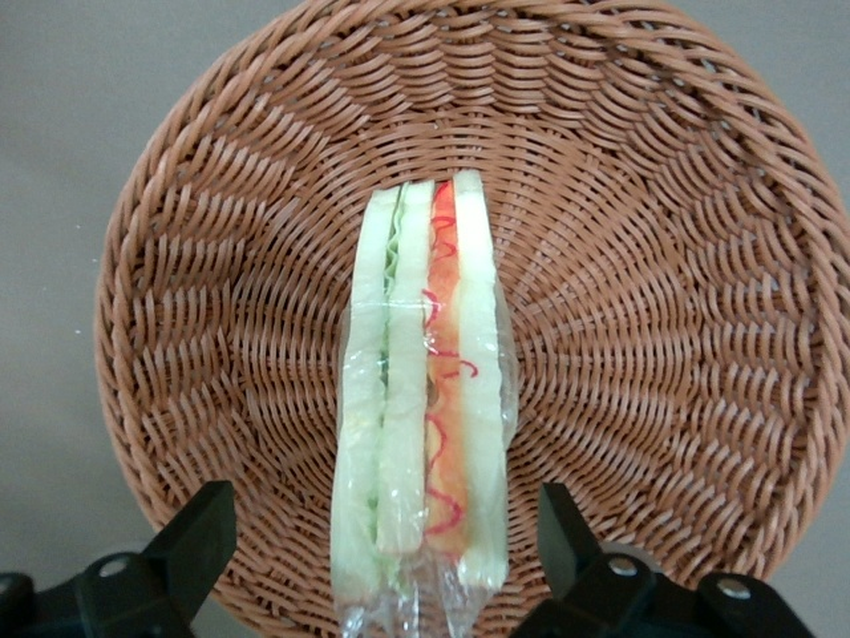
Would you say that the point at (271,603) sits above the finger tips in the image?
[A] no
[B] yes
[A]

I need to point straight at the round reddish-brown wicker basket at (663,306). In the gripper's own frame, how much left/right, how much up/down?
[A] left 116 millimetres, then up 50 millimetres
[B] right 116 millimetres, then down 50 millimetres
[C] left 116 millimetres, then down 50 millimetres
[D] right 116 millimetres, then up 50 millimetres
[D]

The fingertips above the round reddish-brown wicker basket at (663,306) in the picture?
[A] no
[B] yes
[A]

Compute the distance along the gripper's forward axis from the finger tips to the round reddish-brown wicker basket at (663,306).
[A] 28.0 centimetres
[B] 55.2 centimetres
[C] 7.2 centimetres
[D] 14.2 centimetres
[C]

